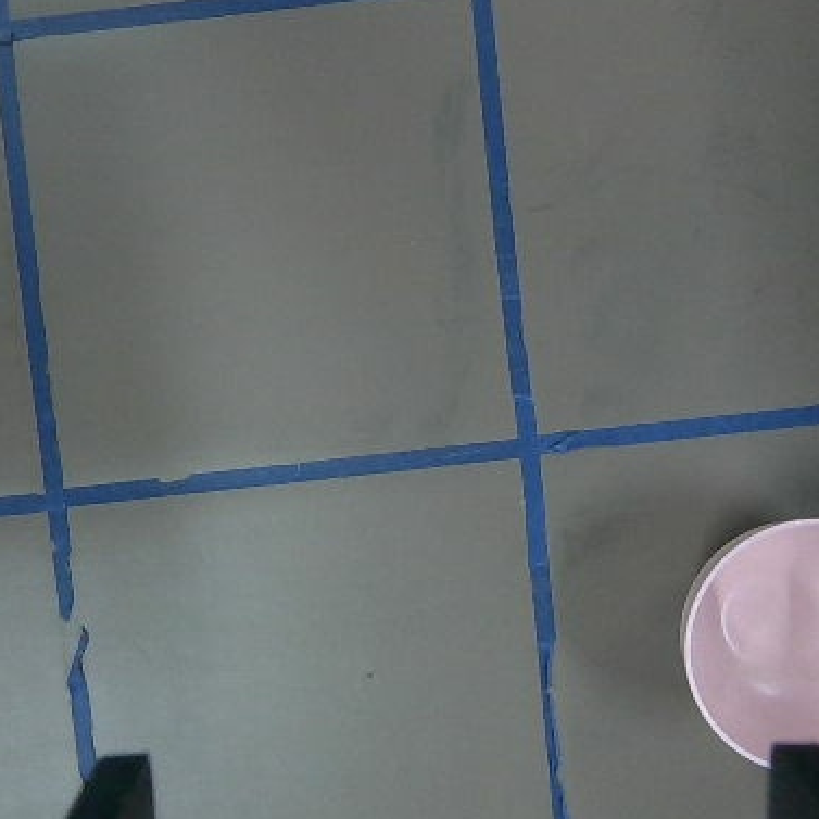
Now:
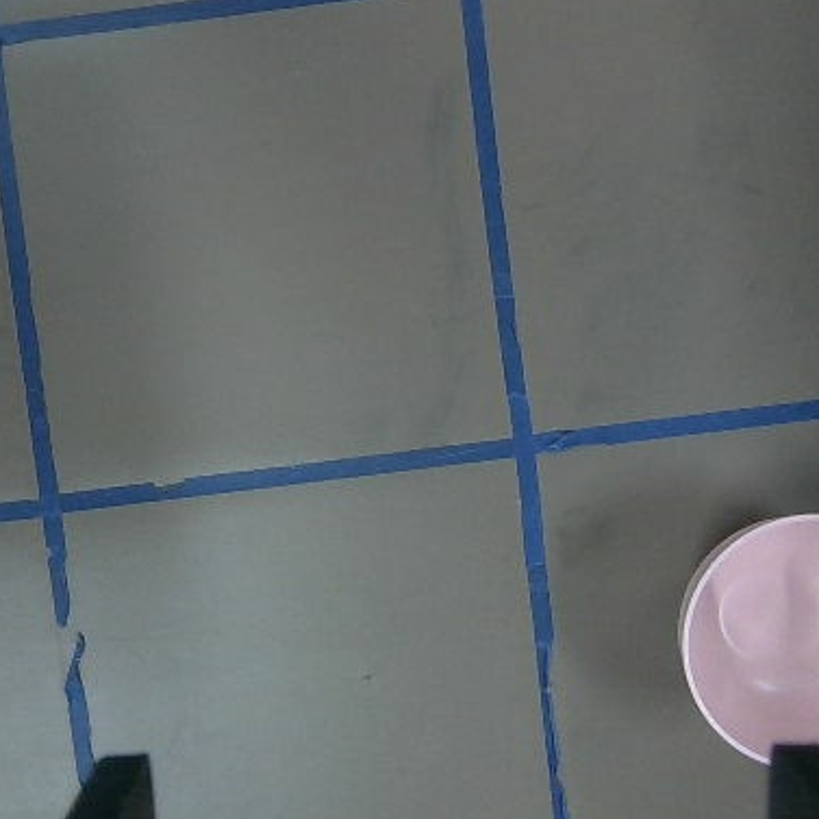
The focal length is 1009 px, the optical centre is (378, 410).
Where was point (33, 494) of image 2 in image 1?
[39, 488]
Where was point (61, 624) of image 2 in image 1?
[65, 618]
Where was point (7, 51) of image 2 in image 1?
[19, 46]
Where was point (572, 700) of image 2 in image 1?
[573, 701]
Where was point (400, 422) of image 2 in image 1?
[406, 421]
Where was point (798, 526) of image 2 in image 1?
[801, 531]
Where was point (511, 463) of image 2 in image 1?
[515, 464]
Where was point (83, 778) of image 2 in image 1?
[85, 773]
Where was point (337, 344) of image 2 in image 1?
[344, 342]
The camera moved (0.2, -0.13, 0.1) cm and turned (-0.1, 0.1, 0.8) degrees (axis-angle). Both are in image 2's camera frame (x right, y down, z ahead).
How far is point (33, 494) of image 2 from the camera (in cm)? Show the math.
Match in image 1: (39, 488)
Lens distortion: small
Without the rotation = (39, 488) rotated by (0.1, -0.1, -0.8) degrees = (38, 491)
Shift in x = 38 - 33 = 5 px, too small to triangulate
Depth by eye ≈ 51.2 cm
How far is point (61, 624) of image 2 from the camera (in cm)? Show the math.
Match in image 1: (65, 618)
Lens distortion: small
Without the rotation = (65, 618) rotated by (0.1, -0.1, -0.8) degrees = (66, 621)
Shift in x = 66 - 61 = 5 px, too small to triangulate
Depth by eye ≈ 51.5 cm
